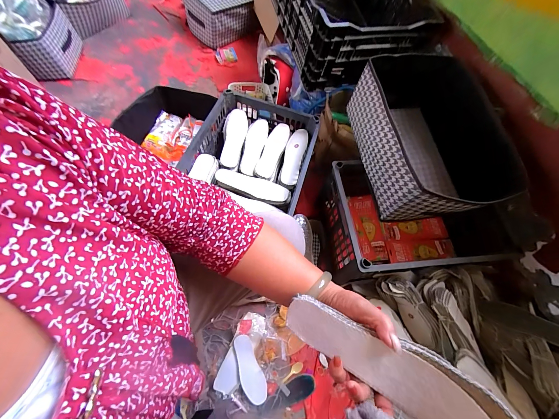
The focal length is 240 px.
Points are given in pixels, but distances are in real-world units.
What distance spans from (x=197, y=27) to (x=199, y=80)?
43.5 cm

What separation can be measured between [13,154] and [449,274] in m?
0.861

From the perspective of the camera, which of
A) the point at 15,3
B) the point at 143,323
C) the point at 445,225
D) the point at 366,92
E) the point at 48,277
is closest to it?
the point at 48,277

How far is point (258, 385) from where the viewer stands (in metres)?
0.693

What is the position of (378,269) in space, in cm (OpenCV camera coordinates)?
(24.6, 14.8, 60.4)

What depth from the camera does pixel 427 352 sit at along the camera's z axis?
24.0cm

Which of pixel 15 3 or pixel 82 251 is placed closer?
pixel 82 251

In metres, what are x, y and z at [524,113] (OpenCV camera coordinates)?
(0.657, -0.257, 0.653)

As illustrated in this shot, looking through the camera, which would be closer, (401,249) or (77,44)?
(401,249)

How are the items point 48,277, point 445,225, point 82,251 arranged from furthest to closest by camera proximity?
point 445,225, point 82,251, point 48,277

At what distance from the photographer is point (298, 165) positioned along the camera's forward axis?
0.806 meters

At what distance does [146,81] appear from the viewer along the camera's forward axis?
50.38 inches

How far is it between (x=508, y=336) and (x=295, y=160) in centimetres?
80.6

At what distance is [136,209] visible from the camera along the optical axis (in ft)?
0.794

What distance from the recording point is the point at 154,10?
1741mm

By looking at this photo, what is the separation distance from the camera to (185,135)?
1.024 metres

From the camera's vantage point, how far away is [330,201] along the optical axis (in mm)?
861

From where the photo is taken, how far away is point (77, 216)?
18.3 centimetres

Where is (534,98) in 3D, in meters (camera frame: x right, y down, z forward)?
(0.651, -0.284, 0.622)

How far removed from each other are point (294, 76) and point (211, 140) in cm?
49.0

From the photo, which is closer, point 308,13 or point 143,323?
point 143,323

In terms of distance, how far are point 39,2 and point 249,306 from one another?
1718mm

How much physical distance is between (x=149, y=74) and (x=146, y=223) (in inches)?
56.13
